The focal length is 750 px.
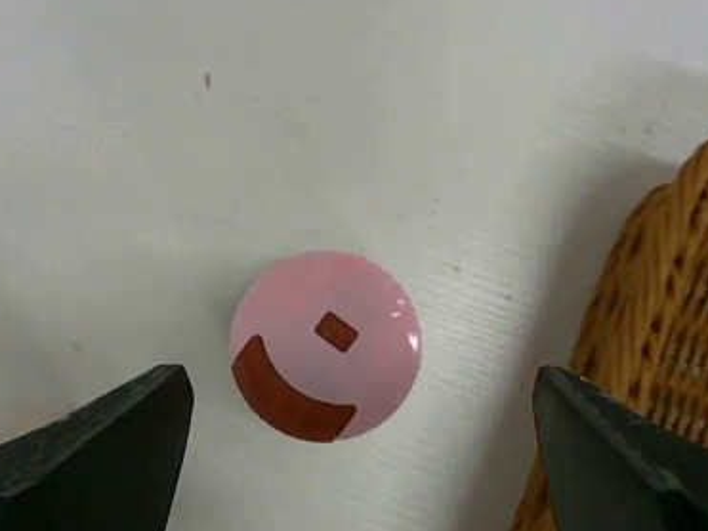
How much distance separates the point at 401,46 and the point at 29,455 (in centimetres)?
24.0

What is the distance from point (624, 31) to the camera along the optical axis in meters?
0.31

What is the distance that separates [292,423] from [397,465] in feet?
0.38

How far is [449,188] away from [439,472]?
11.1 centimetres

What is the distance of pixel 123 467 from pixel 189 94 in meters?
0.20

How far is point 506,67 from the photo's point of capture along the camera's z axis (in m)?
0.30

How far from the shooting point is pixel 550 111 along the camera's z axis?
300 millimetres

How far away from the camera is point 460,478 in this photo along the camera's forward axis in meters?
0.28

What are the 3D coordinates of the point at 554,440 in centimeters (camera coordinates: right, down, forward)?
(3.6, 3.2, 13.2)

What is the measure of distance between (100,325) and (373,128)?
5.05 inches

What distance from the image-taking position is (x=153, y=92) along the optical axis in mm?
292

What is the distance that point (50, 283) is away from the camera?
0.923ft

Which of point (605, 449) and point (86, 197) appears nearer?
point (605, 449)

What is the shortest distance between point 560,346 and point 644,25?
138 mm

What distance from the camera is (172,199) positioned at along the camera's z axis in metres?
0.29

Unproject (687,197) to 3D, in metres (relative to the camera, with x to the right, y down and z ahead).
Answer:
(0.107, -0.022, 0.235)

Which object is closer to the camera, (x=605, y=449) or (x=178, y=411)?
(x=605, y=449)

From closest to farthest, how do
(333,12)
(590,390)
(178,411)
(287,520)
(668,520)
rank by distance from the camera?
1. (668,520)
2. (590,390)
3. (178,411)
4. (287,520)
5. (333,12)

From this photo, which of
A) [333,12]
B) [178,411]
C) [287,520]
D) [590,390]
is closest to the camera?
[590,390]

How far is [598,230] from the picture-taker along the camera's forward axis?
29.5 cm

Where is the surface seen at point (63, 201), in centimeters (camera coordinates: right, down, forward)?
(-10.9, -2.4, 28.5)

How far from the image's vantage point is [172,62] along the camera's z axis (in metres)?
0.29

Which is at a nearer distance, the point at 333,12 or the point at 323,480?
the point at 323,480
